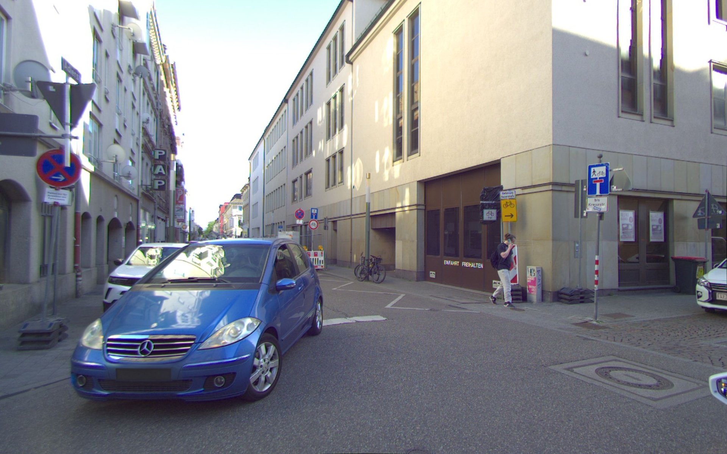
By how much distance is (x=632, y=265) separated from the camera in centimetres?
1110

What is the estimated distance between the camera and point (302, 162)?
33310mm

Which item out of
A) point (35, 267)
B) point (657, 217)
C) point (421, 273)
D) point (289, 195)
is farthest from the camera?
point (289, 195)

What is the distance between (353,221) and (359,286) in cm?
990

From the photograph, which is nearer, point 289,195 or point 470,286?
point 470,286

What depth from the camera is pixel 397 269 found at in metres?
17.1

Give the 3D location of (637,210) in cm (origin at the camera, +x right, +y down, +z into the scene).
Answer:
(813, -54, 1117)

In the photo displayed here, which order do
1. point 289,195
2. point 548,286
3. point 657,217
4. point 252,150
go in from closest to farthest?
point 548,286
point 657,217
point 289,195
point 252,150

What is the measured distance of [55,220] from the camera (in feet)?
30.8

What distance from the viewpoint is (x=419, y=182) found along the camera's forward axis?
16.0 metres

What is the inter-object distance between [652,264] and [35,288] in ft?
52.4

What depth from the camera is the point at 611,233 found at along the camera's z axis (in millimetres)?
10499

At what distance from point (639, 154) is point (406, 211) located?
27.6 ft

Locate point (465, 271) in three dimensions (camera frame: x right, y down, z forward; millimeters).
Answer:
(3592, 1444, 13505)

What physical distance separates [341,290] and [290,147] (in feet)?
94.5

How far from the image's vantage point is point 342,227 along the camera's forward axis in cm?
2391

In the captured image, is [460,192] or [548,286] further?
[460,192]

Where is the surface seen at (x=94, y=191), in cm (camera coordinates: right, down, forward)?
(-886, -119, 1216)

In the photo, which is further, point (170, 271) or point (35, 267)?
point (35, 267)

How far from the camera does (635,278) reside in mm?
11068

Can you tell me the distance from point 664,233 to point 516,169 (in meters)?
5.30

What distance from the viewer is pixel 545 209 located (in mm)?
9850

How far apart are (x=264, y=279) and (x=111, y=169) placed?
13793mm
